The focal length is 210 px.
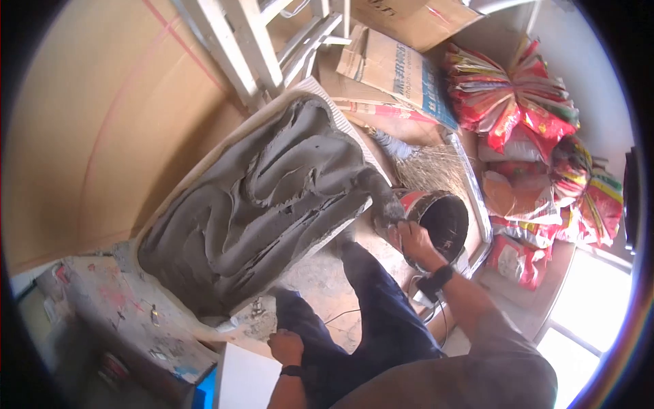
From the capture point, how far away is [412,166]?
895 millimetres

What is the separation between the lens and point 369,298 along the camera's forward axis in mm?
600

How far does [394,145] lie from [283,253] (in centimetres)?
65.0

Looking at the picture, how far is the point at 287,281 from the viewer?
91.4cm

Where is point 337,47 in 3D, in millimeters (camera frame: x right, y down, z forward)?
(79, -679, 749)

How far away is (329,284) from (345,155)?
0.672m

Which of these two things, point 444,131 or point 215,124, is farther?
point 444,131

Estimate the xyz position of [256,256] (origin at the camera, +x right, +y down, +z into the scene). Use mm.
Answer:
(-168, 148, 530)

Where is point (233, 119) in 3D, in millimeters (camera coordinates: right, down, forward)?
(-325, -307, 706)

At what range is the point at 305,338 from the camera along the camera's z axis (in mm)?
540

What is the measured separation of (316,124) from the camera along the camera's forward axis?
1.717ft

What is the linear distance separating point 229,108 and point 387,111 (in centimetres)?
67.1

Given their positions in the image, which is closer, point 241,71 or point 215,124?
point 241,71

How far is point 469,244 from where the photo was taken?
3.694ft

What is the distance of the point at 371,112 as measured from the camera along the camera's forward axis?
2.792 feet

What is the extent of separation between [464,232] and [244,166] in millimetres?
811

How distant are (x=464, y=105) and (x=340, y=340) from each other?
1.406 m

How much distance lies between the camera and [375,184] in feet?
1.793

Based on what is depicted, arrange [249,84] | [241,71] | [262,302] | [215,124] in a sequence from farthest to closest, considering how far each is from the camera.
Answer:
[262,302]
[215,124]
[249,84]
[241,71]

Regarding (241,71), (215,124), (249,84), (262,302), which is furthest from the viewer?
(262,302)

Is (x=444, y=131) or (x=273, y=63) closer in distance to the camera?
(x=273, y=63)

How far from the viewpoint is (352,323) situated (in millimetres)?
1059

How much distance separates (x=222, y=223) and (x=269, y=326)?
2.336ft
